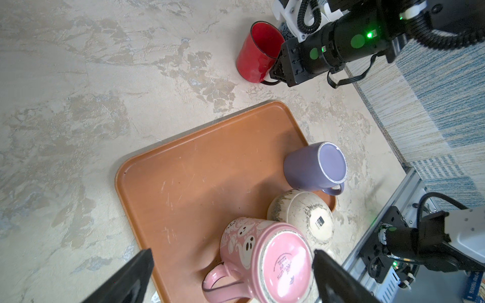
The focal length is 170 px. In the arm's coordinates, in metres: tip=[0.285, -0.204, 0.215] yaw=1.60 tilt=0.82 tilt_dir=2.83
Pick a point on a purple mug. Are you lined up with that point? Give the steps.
Purple mug: at (315, 165)
Spot straight below the gripper: (188, 216)
Gap right in the image ≈ 0.204 m
Gap up in the image ≈ 0.077 m
Image right, in the arm's axes = (cos(yaw), sin(yaw)) = (cos(1.60), sin(1.60)) = (-0.029, 1.000)
Image up, in the arm's axes = (-sin(yaw), cos(yaw)) = (-1.000, -0.029)
Move = gap right × image right + gap up × image up = 0.204 × (-0.029, 1.000) + 0.077 × (-1.000, -0.029) = (-0.083, 0.202) m
Goal = tip + move = (0.285, -0.204) + (-0.083, 0.202) = (0.202, -0.002) m
Length of the move = √((-0.083)² + 0.202²) = 0.218 m
Lined up (within 0.02 m)? 0.218 ≥ 0.02, so no
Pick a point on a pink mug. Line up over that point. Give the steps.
Pink mug: at (265, 248)
Spot straight below the gripper: (188, 216)
Gap right in the image ≈ 0.070 m
Gap up in the image ≈ -0.025 m
Image right, in the arm's axes = (cos(yaw), sin(yaw)) = (cos(1.60), sin(1.60)) = (-0.029, 1.000)
Image up, in the arm's axes = (-sin(yaw), cos(yaw)) = (-1.000, -0.029)
Move = gap right × image right + gap up × image up = 0.070 × (-0.029, 1.000) + (-0.025) × (-1.000, -0.029) = (0.023, 0.071) m
Goal = tip + move = (0.285, -0.204) + (0.023, 0.071) = (0.308, -0.133) m
Length of the move = √(0.023² + 0.071²) = 0.075 m
Already lined up (within 0.02 m)? 0.075 ≥ 0.02, so no
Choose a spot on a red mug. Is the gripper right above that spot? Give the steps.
Red mug: at (263, 38)
Spot straight below the gripper: (188, 216)
Gap right in the image ≈ 0.137 m
Gap up in the image ≈ 0.354 m
Image right, in the arm's axes = (cos(yaw), sin(yaw)) = (cos(1.60), sin(1.60)) = (-0.029, 1.000)
Image up, in the arm's axes = (-sin(yaw), cos(yaw)) = (-1.000, -0.029)
Move = gap right × image right + gap up × image up = 0.137 × (-0.029, 1.000) + 0.354 × (-1.000, -0.029) = (-0.358, 0.127) m
Goal = tip + move = (0.285, -0.204) + (-0.358, 0.127) = (-0.073, -0.077) m
Length of the move = √((-0.358)² + 0.127²) = 0.380 m
Lined up (within 0.02 m)? 0.380 ≥ 0.02, so no
